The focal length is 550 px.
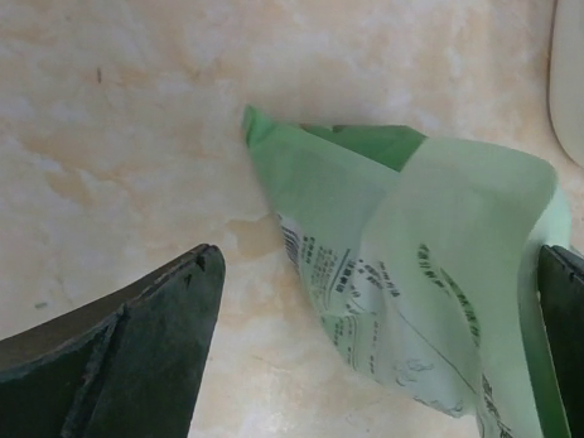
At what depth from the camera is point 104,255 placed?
13.32 inches

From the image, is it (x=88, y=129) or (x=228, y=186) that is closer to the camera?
(x=88, y=129)

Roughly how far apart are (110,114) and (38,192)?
58 mm

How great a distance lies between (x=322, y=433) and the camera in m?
0.396

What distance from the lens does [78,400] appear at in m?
0.086

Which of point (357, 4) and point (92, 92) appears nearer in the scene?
point (92, 92)

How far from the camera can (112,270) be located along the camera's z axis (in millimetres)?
340

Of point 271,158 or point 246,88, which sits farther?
point 246,88

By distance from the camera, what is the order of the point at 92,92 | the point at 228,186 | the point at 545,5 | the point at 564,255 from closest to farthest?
1. the point at 564,255
2. the point at 92,92
3. the point at 228,186
4. the point at 545,5

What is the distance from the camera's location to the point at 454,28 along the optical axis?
16.54 inches

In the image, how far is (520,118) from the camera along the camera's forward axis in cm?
45.1

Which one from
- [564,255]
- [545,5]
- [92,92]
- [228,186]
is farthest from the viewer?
[545,5]

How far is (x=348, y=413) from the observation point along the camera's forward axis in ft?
1.319

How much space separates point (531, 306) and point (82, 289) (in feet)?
0.883

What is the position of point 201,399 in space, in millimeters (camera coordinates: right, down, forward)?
(-55, 113, 363)

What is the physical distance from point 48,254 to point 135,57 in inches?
4.85

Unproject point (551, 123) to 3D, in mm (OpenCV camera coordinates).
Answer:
(237, -87, 464)

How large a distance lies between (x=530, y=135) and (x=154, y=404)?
0.431m

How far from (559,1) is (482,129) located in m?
0.145

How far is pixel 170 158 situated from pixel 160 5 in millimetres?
93

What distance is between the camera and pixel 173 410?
0.401 feet

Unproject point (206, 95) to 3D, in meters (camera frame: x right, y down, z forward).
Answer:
(-0.053, -0.079, 0.354)

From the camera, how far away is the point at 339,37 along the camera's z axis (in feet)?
1.262
